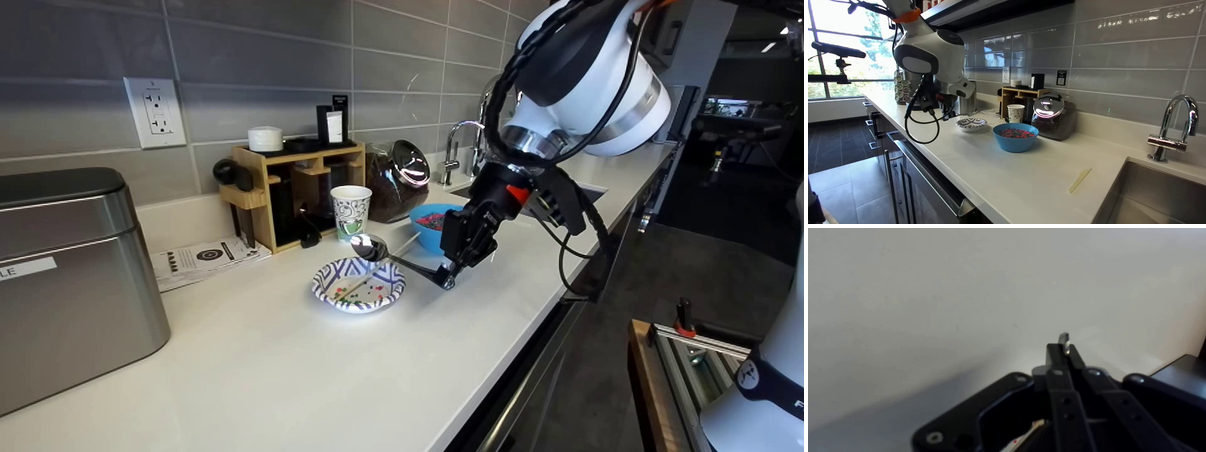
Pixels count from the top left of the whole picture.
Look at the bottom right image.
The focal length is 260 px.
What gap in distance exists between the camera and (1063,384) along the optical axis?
0.387 feet

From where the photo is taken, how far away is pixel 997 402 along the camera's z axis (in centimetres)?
10.5

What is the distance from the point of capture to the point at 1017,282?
8.94 inches

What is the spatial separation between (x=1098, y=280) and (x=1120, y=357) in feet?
0.53

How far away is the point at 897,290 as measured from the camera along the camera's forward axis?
0.17 meters

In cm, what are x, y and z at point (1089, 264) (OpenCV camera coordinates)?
(8.6, -7.9, 27.0)

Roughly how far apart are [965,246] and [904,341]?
0.08m

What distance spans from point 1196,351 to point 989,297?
23.80 inches

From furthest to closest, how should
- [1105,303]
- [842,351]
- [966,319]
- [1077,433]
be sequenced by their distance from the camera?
[1105,303] > [966,319] > [842,351] > [1077,433]

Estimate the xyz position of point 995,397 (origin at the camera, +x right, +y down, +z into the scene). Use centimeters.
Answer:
(-0.5, 2.4, 10.7)

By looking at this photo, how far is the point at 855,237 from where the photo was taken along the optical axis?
150 millimetres

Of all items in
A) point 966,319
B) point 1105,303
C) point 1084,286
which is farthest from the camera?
point 1105,303

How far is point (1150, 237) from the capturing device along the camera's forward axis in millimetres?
311

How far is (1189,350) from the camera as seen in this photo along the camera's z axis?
22.71 inches

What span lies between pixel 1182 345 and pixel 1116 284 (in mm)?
334

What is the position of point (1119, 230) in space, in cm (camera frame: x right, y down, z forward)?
(12.0, -11.7, 27.4)

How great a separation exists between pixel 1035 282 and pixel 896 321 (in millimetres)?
124

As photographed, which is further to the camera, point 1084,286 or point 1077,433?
point 1084,286

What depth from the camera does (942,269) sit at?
18.5cm

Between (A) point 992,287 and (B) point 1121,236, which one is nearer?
(A) point 992,287

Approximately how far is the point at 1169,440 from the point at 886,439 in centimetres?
21.2

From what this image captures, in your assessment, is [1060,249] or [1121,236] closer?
[1060,249]

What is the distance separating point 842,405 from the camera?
0.609 feet
